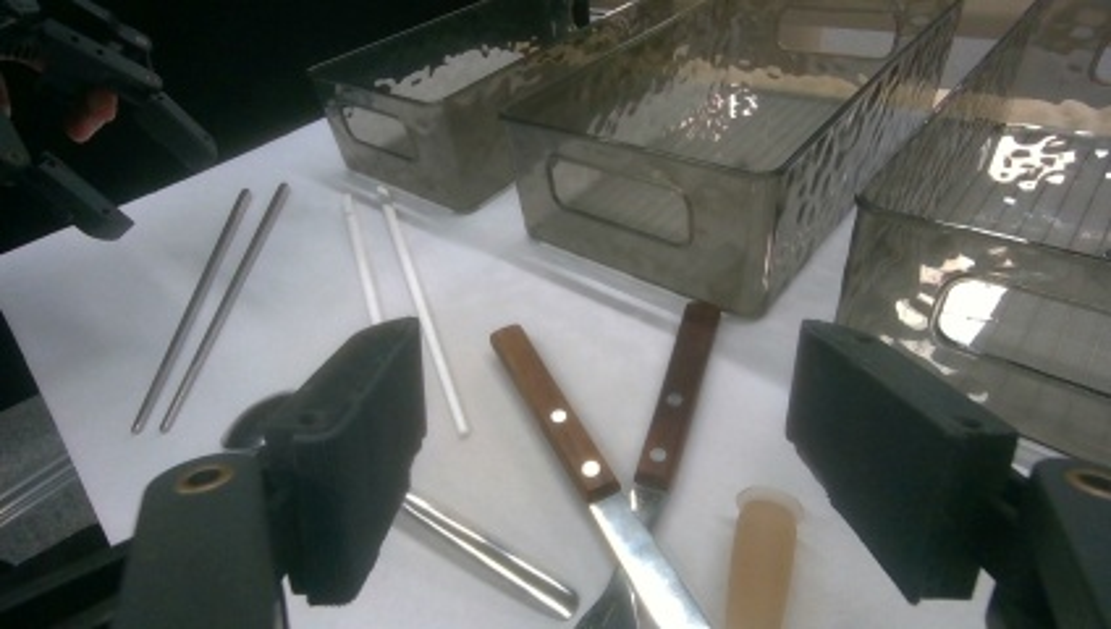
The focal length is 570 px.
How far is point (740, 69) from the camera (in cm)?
45.8
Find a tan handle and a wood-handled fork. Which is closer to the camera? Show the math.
Tan handle: at (763, 556), depth ≈ 16.9 cm
Wood-handled fork: at (674, 394), depth ≈ 22.6 cm
Compare the depths: 16.9 < 22.6
Closer: tan handle
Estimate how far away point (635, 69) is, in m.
0.371
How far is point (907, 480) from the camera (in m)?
0.071
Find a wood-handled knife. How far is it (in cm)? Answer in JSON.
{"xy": [551, 415], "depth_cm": 22.5}
